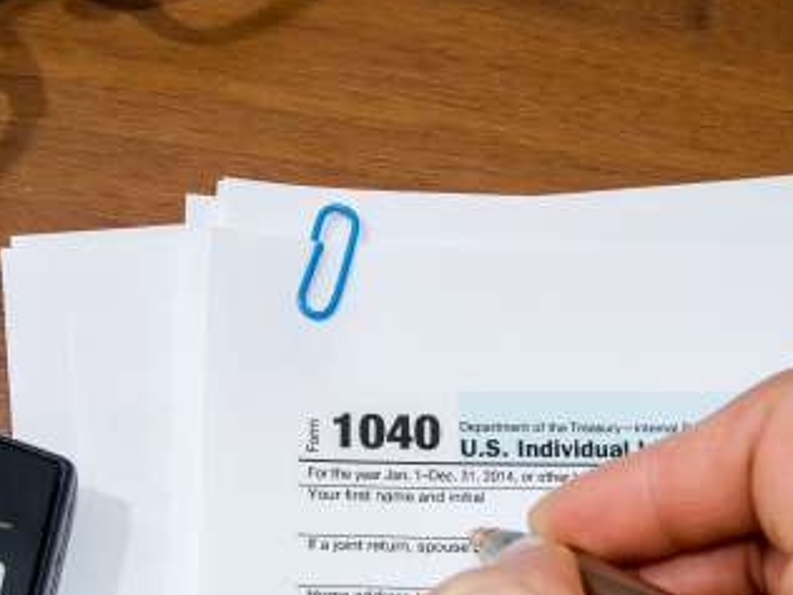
Operator: What distance is the blue paper clip at (317, 262) from the camera at? Report lengths in inches.
Robot: 19.5
Operator: Please tell me the depth of pixel (136, 583) as seen from the camera. Report lengths in inches.
Robot: 18.5
Operator: Tell me how far into the scene pixel (734, 43) sits, measured from the camera. Report lengths in inches.
Robot: 20.6
Operator: How far back from the lens is pixel (465, 227)? Report lengths in inches.
Robot: 19.7
Operator: How far off is pixel (136, 583) from the blue paper clip at (317, 262)? Report lengths in inches.
Robot: 3.0
Operator: Could you estimate how far pixel (289, 347) is from the camera? Report lengths in inches.
Robot: 19.2
